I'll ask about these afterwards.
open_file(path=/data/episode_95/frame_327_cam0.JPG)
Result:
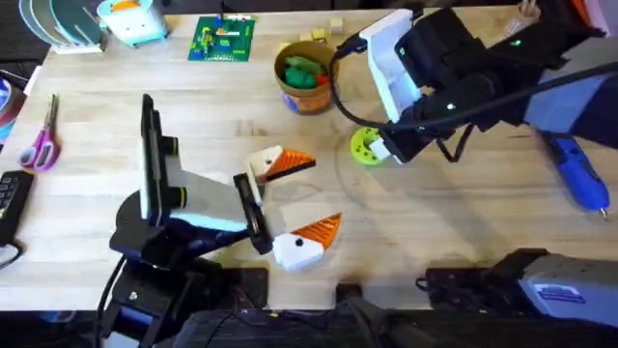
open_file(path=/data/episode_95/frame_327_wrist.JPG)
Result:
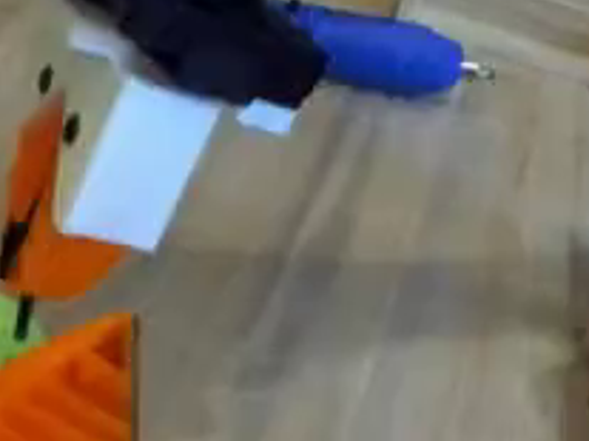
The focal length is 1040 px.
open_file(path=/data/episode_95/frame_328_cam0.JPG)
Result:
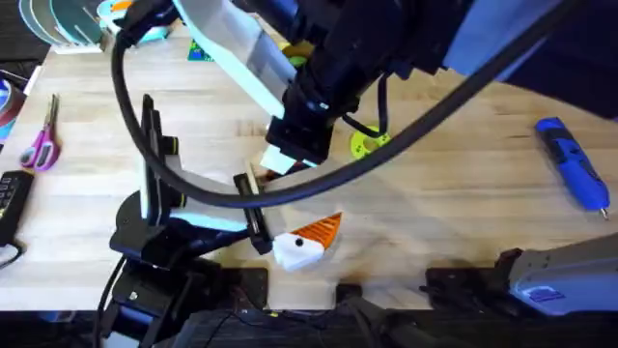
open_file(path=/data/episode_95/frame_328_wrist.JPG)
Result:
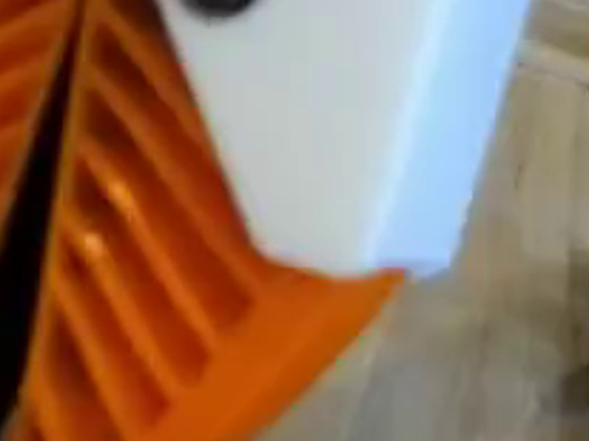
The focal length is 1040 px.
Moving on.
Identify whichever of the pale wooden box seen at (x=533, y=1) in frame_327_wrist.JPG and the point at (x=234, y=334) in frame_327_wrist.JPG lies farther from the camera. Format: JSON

{"value": "pale wooden box seen at (x=533, y=1) in frame_327_wrist.JPG"}

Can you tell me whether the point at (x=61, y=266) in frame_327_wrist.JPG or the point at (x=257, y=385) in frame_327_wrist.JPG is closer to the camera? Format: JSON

{"value": "point at (x=61, y=266) in frame_327_wrist.JPG"}

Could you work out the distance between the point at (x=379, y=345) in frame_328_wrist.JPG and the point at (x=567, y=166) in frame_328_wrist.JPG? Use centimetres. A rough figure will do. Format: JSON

{"value_cm": 27}

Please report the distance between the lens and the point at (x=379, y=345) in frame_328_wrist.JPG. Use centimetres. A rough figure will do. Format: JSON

{"value_cm": 49}

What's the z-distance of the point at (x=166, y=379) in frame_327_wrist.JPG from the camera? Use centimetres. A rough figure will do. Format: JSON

{"value_cm": 43}

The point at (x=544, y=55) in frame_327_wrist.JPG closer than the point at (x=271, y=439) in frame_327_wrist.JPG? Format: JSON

{"value": false}

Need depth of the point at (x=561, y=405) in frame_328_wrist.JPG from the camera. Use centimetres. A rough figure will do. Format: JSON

{"value_cm": 49}

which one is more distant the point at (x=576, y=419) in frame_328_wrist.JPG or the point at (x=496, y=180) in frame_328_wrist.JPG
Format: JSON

{"value": "point at (x=496, y=180) in frame_328_wrist.JPG"}

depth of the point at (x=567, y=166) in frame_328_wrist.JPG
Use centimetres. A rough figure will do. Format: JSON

{"value_cm": 70}

